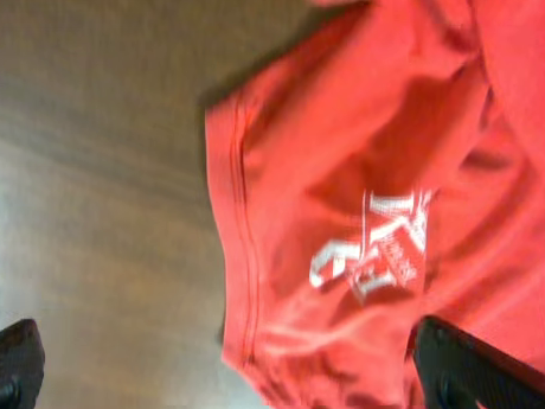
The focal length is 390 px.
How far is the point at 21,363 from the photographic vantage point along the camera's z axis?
0.080m

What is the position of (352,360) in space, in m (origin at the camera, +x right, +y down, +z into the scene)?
(0.062, 0.123, 0.311)

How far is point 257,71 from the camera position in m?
0.217

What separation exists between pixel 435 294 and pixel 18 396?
0.277 m

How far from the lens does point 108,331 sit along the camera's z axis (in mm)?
279

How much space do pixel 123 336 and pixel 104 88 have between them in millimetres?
182

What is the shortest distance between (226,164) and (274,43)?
0.244 feet

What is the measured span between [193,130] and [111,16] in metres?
0.075

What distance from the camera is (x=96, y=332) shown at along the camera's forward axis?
27.9 centimetres

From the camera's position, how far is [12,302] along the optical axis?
0.261 metres

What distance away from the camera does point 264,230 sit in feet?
0.845

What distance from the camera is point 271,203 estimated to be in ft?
0.821

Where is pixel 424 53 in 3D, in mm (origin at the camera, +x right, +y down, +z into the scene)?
(85, -85, 224)

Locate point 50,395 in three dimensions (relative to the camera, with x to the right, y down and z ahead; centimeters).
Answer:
(-18.4, 15.8, 30.0)

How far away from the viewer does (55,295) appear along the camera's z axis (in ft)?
0.860

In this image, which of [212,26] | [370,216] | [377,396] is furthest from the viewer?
[377,396]

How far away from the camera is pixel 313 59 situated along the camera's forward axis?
0.218m

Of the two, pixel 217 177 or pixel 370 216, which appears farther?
pixel 370 216

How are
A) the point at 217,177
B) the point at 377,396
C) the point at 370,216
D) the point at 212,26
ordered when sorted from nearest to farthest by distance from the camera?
1. the point at 212,26
2. the point at 217,177
3. the point at 370,216
4. the point at 377,396

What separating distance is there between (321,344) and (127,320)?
5.86 inches

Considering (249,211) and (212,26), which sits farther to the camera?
(249,211)

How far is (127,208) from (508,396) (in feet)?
0.722

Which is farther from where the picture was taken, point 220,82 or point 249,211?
point 249,211
